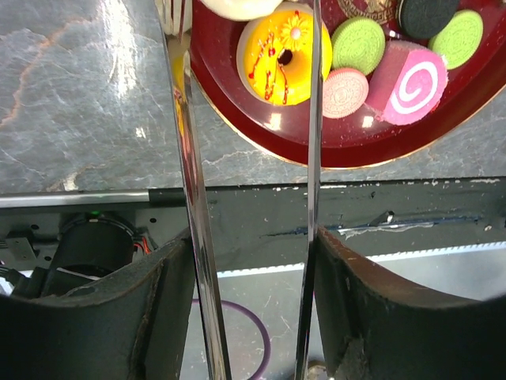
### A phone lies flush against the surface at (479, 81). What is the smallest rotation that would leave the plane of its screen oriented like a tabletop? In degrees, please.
approximately 63°

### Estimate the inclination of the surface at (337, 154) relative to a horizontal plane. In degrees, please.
approximately 68°

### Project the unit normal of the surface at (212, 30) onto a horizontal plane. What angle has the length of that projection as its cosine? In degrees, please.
approximately 88°

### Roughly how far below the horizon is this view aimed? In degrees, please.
approximately 53°

